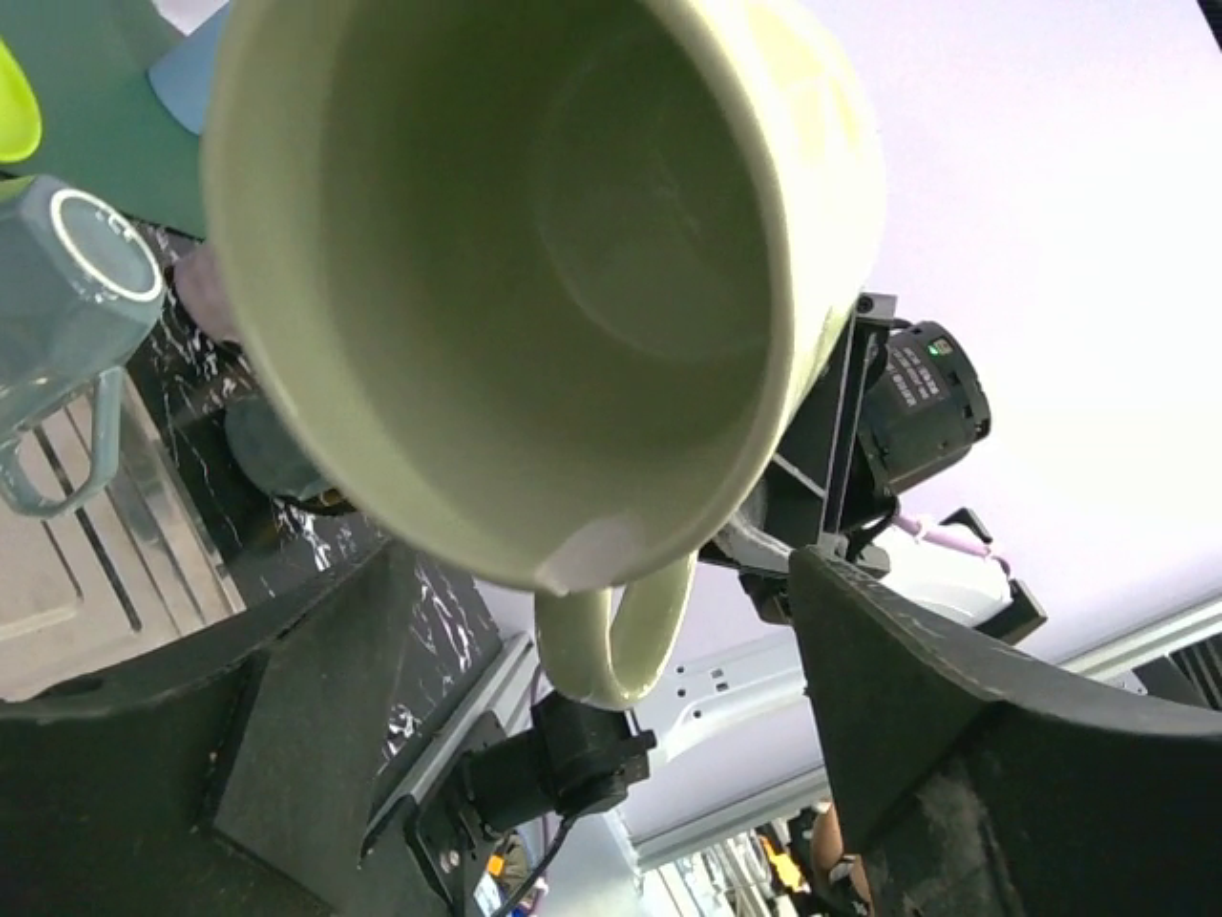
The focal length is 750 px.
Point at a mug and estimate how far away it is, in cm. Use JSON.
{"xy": [83, 287], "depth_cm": 26.4}
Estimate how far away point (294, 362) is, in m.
0.112
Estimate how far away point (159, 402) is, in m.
0.451
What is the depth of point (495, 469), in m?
0.127
